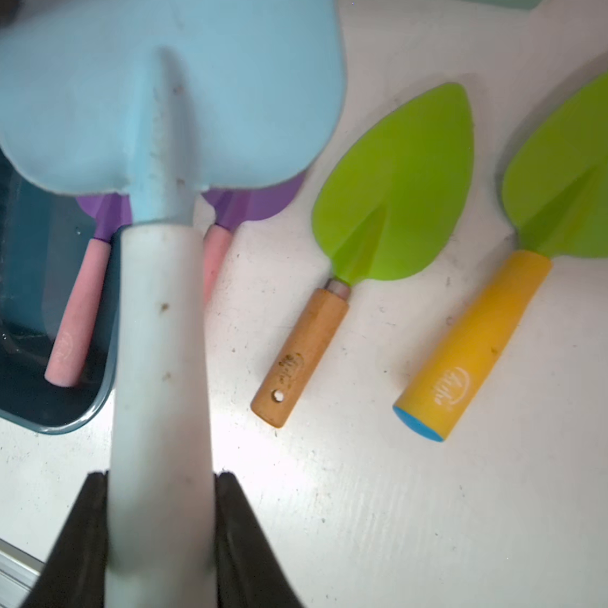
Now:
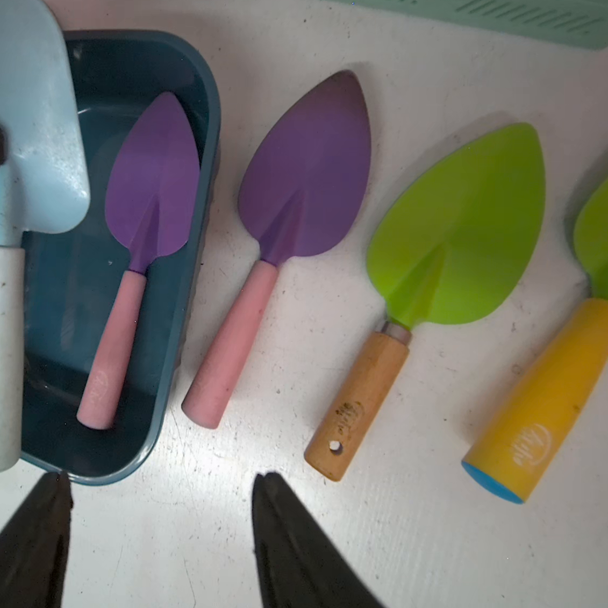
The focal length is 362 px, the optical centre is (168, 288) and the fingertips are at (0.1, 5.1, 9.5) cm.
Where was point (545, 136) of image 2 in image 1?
[476, 95]
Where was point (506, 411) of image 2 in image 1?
[432, 357]
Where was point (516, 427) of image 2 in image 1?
[439, 371]
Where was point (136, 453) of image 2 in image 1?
[92, 404]
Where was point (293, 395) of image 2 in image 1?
[246, 353]
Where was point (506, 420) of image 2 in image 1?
[432, 366]
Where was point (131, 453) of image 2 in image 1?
[87, 405]
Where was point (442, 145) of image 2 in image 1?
[383, 108]
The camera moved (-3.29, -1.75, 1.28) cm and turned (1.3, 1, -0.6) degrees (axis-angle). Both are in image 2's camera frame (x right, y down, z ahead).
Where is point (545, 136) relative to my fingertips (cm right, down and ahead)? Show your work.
Match in image 1: (476, 95)
Lens distortion: small
Without the rotation = (476, 95) rotated by (-1.3, -1, 0.6) degrees = (464, 111)
Parallax in x = 464 − 545 = -81 px
Pixels from centre = 464 − 168 = 296 px
Depth = (focal length × move right − pixels from centre × move ahead) / parallax = (362 × (-3.29) − 296 × 1.28) / (-81) = (-1190.98 − 378.88) / (-81) = -1569.86 / (-81) = 19.4 cm
Right of the camera ≈ 20.3 cm
Down from the camera ≈ -7.6 cm
Offset = (right, down, depth) − fingertips = (20.3, -7.6, 19.4) − (0.1, 5.1, 9.5) = (20.2, -12.7, 9.9) cm
If I closed now, would that point be between the fingertips? no
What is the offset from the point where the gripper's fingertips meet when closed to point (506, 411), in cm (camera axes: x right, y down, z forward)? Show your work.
Match in image 1: (432, 357)
Lens distortion: small
Without the rotation = (432, 357) rotated by (-1.3, -1, 0.6) degrees = (423, 367)
Parallax in x = 423 − 506 = -83 px
Pixels from centre = 423 − 168 = 255 px
Depth = (focal length × move right − pixels from centre × move ahead) / parallax = (362 × (-3.29) − 255 × 1.28) / (-83) = (-1190.98 − 326.4) / (-83) = -1517.38 / (-83) = 18.3 cm
Right of the camera ≈ 17.2 cm
Down from the camera ≈ 5.8 cm
Offset = (right, down, depth) − fingertips = (17.2, 5.8, 18.3) − (0.1, 5.1, 9.5) = (17.1, 0.7, 8.8) cm
If I closed now, would that point be between the fingertips? no
